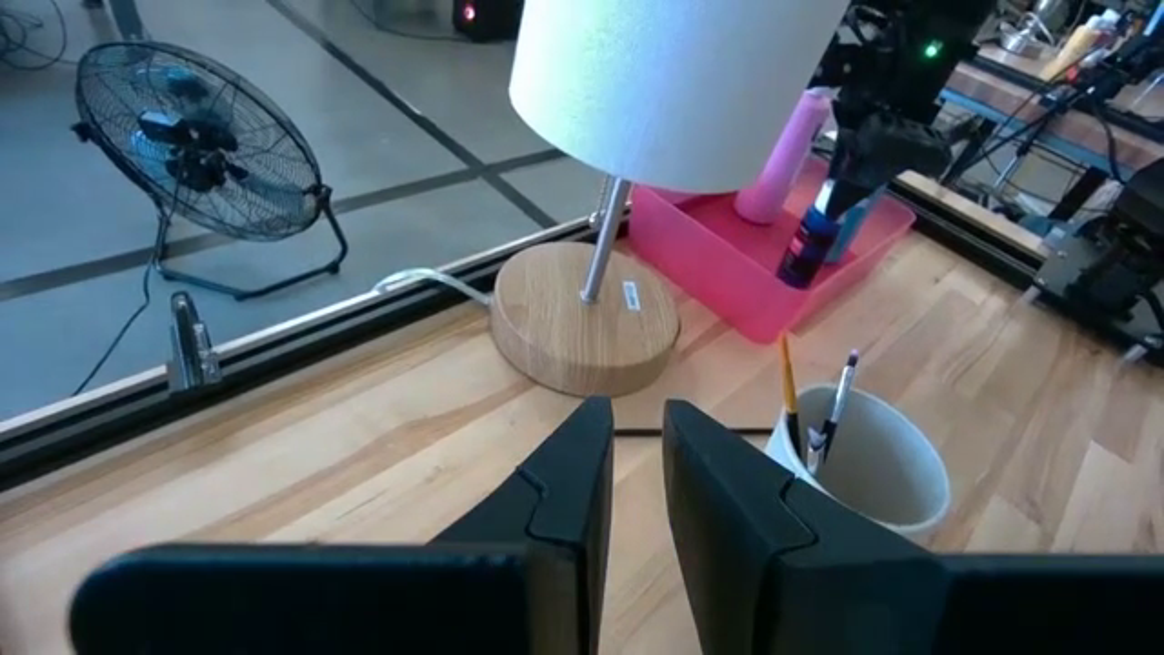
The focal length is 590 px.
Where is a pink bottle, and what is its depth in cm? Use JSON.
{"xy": [773, 188], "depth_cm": 62.1}
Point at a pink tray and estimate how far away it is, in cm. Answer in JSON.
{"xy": [717, 253], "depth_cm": 48.5}
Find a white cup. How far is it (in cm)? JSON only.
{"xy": [883, 472], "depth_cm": 30.9}
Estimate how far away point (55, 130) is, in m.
2.040
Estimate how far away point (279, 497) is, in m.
0.312
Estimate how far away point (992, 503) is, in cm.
42.0
